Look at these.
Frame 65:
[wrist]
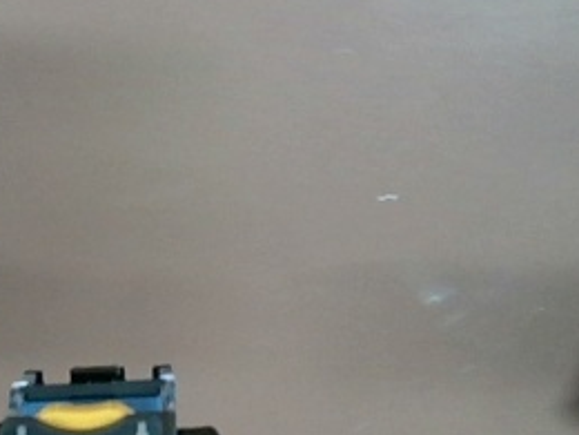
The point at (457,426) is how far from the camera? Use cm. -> 32.4 centimetres.
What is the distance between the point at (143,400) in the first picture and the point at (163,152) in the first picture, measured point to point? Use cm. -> 14.4 centimetres.
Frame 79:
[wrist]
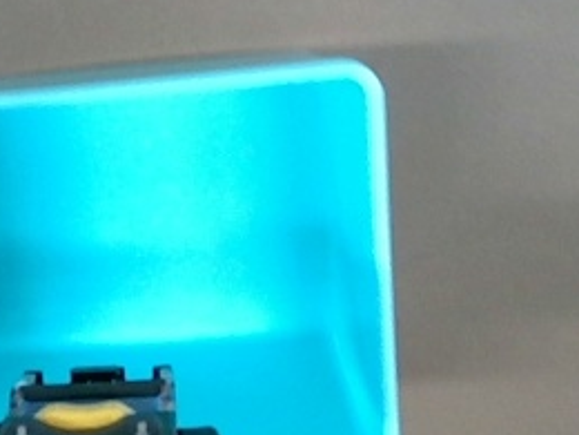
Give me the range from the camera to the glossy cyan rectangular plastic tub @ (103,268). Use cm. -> 27.7 centimetres.
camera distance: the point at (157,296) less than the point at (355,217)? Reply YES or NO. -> NO.
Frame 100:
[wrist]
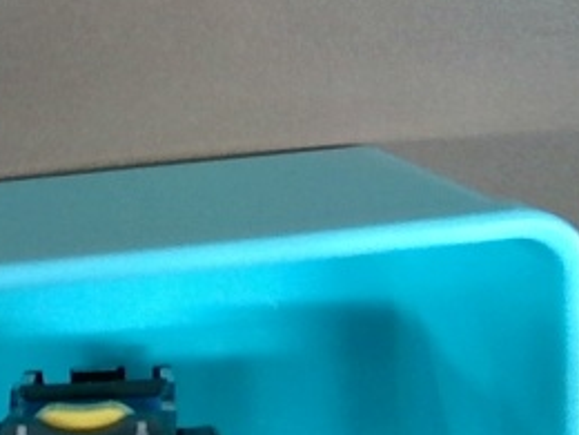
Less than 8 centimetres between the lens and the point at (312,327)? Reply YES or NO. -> NO.
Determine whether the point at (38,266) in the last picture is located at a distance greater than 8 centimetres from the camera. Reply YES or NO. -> YES.
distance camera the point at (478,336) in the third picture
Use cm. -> 14.9 centimetres.
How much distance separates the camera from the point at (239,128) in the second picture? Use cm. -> 26.5 centimetres.
